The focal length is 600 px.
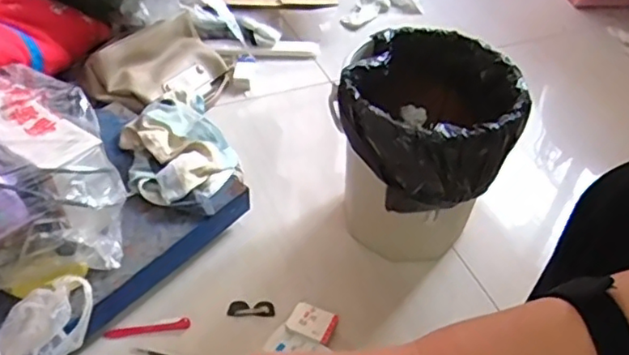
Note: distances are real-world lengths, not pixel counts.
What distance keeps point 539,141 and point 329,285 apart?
6.847ft

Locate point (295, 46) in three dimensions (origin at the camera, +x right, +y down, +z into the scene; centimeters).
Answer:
(-3.8, -27.2, 126.0)

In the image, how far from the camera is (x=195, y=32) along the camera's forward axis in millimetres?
1211

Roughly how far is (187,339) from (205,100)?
476 mm

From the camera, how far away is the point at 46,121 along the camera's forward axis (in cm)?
76.8

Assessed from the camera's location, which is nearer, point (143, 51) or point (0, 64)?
point (0, 64)

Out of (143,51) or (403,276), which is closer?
(403,276)

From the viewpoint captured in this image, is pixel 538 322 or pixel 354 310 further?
pixel 354 310

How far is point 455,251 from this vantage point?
0.900m

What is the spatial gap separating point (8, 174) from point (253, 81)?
599mm

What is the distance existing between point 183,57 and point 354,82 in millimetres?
485

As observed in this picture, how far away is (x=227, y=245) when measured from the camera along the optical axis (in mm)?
905

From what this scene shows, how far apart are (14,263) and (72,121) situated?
18.8 centimetres

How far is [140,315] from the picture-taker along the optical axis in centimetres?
81.9

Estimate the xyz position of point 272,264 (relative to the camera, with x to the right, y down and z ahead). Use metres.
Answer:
(-0.060, 0.124, 0.871)

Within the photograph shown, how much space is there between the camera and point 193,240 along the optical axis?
84.6 cm

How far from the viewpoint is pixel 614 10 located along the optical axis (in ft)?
4.469

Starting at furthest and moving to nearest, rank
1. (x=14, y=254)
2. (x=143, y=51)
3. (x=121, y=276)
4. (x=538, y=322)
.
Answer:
(x=143, y=51) → (x=121, y=276) → (x=14, y=254) → (x=538, y=322)

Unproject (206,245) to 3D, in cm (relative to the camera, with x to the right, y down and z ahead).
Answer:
(-15.7, 10.0, 90.1)

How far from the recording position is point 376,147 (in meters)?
0.734

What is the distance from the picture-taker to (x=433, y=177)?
725mm

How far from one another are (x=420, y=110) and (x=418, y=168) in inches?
9.20

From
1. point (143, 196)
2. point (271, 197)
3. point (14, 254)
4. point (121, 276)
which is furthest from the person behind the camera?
point (271, 197)
